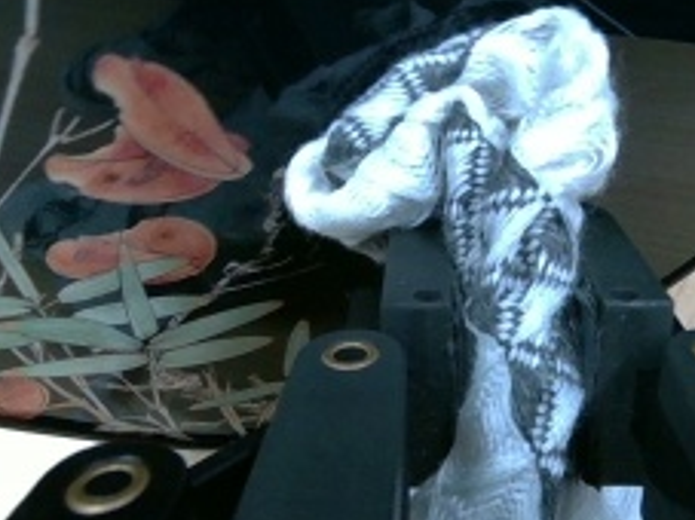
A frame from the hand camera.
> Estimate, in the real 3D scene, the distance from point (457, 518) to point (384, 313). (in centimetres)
2.6 cm
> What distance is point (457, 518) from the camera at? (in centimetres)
7.7 cm
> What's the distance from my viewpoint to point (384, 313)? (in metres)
0.078 m
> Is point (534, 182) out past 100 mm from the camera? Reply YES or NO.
NO
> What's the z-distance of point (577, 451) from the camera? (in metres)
0.080 m
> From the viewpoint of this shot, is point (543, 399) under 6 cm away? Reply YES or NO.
NO
